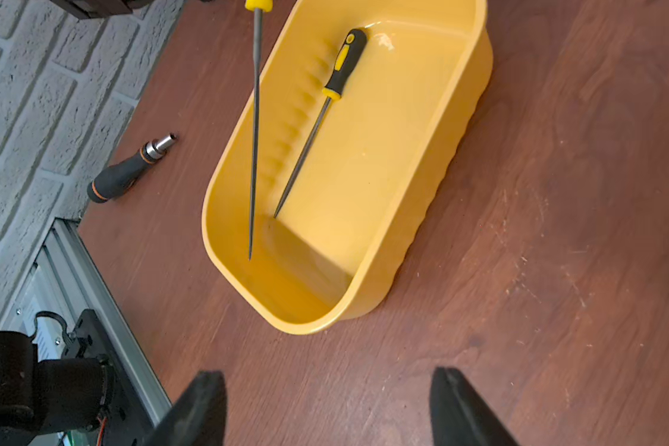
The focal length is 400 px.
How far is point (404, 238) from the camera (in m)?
0.259
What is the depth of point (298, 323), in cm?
24.1
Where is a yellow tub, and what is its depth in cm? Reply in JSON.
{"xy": [315, 279], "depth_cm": 31.3}
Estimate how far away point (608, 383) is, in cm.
20.1
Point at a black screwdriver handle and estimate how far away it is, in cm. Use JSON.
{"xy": [351, 50], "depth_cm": 34.7}
